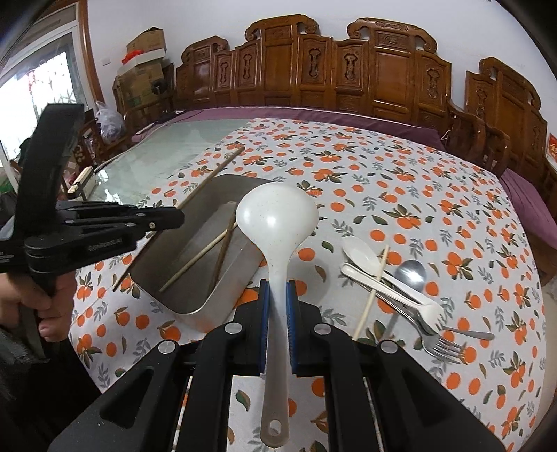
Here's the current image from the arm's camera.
the spot at pixel 394,109 z distance from camera ... 90.1 centimetres.
tray position in the image ... 240,275
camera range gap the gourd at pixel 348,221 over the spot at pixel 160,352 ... Not found.
viewer distance to the spot at pixel 410,270 ... 21.0 centimetres.
lens-to-fork distance ... 15.9 centimetres.
